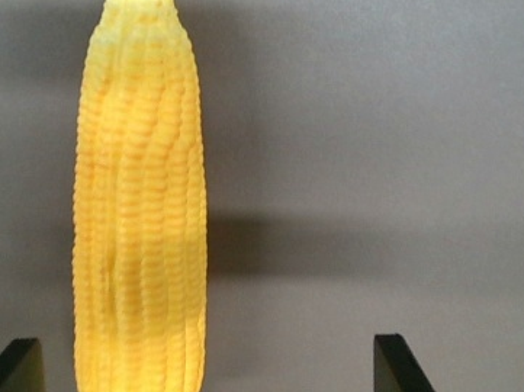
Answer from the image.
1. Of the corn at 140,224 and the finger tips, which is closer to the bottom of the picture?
The finger tips.
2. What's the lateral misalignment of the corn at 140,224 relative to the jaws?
Left by 2.6 cm.
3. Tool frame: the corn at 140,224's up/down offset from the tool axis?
Up by 2.7 cm.
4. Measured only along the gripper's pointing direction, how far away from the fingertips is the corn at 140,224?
About 3.3 cm.
